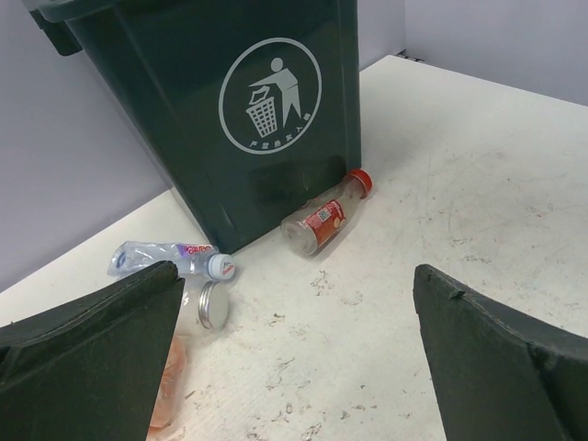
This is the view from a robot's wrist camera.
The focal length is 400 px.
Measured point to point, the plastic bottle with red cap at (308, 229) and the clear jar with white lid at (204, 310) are 152mm apart.
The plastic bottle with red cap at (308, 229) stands 59mm high.
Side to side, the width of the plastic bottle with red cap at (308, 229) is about 50mm.
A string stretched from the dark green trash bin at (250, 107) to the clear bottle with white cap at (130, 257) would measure 277mm.
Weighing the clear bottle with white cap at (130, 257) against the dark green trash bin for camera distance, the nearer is the dark green trash bin.
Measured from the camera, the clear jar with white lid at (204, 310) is 432mm away.
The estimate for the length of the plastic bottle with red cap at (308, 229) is 149mm.
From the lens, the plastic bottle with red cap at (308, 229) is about 484mm away.
